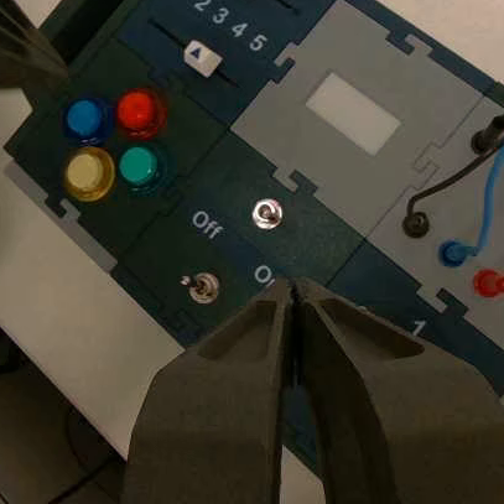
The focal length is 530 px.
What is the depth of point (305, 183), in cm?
29.1
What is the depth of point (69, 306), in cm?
39.3
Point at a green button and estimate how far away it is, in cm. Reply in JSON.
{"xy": [140, 157], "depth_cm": 30.2}
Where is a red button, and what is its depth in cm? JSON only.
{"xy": [140, 107], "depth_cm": 30.6}
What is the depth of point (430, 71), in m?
0.287
